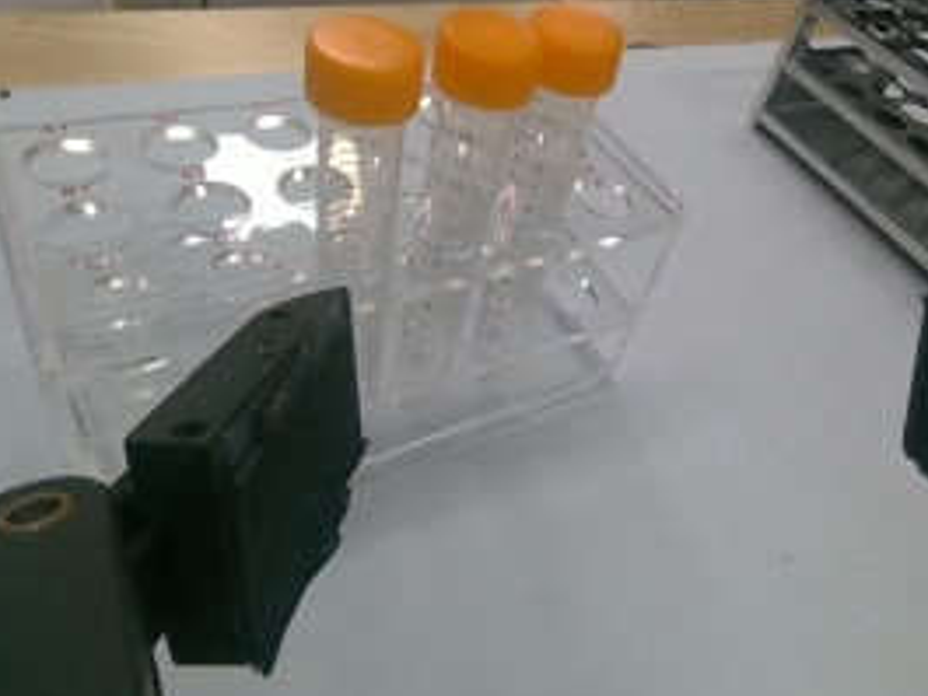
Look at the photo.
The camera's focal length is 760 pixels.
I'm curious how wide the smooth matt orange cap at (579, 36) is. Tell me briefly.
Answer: Around 0.016 m, I'd say.
